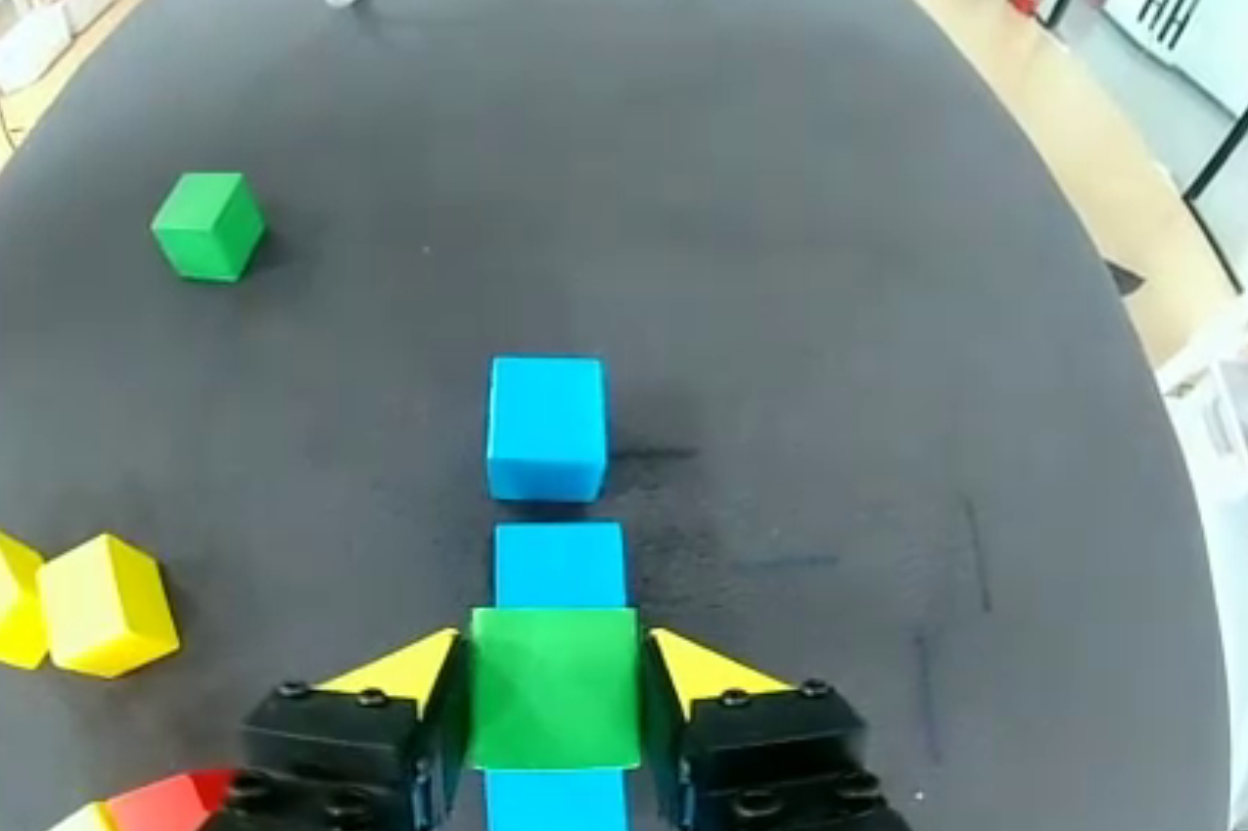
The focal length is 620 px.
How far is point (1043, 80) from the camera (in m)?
2.023
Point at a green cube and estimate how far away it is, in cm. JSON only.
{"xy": [553, 670], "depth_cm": 10.5}
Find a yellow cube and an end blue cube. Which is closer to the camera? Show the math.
Yellow cube: pixel (104, 597), depth ≈ 12.2 cm
End blue cube: pixel (547, 447), depth ≈ 15.3 cm
Comparison: 12.2 < 15.3
Closer: yellow cube
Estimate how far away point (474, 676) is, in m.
0.102
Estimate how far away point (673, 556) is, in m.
0.167
